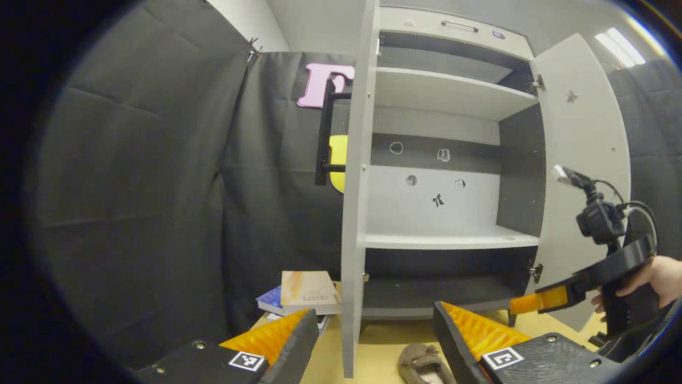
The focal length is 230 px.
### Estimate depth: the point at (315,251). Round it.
Roughly 106 cm from the viewpoint.

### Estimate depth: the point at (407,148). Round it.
Roughly 75 cm from the viewpoint.

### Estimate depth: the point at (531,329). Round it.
Roughly 35 cm from the viewpoint.

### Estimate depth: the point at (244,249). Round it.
Roughly 102 cm from the viewpoint.

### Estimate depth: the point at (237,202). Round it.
Roughly 102 cm from the viewpoint.

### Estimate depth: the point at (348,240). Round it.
Roughly 23 cm from the viewpoint.

